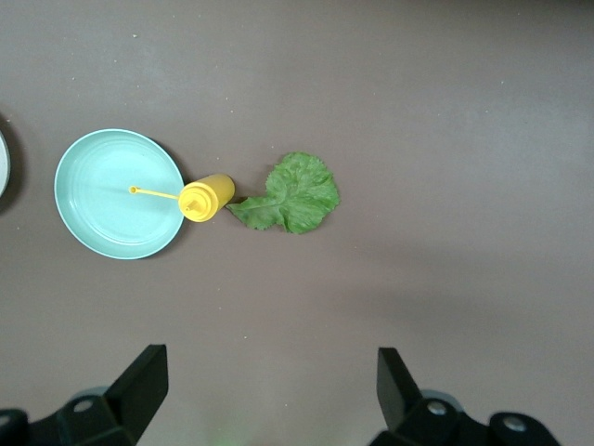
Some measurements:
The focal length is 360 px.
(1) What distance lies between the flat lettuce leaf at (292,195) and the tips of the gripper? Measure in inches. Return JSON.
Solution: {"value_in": 15.7}
